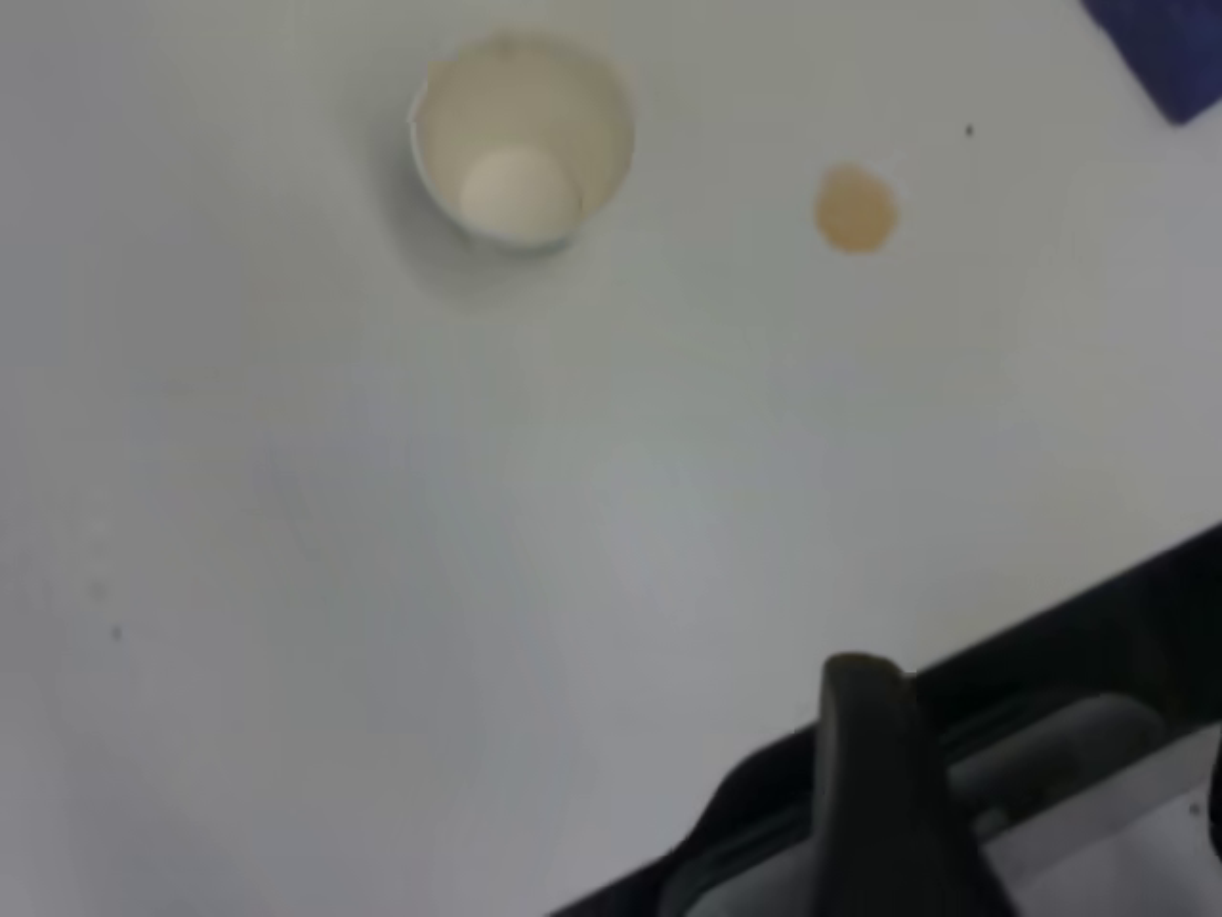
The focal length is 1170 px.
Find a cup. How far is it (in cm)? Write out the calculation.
Position in the image: (520, 119)
Endpoints: (447, 59), (596, 209)
Apparent size = sqrt((596 - 447)^2 + (209 - 59)^2) = 211 px
True size: about 9.9 cm
Depth = focal length * true size / apparent size = 1170 * 9.9 / 211 = 54.9 cm
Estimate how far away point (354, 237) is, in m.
0.568
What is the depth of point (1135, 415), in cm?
61.3
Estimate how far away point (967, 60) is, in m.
0.615
